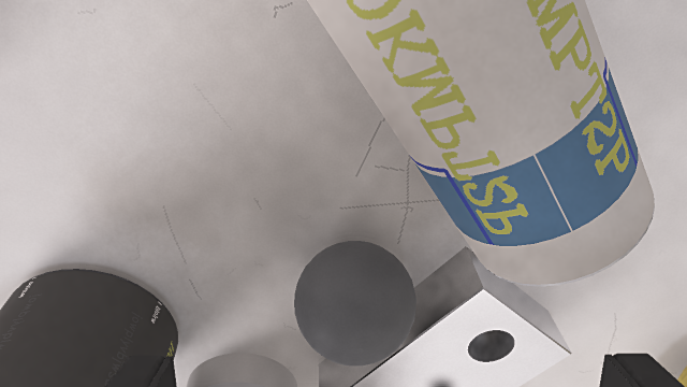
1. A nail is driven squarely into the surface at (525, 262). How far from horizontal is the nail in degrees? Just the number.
57
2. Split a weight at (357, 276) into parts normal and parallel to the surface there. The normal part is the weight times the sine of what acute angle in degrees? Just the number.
25
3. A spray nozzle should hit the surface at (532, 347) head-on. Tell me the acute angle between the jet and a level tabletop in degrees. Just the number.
90
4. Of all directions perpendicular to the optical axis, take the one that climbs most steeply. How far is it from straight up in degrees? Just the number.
58
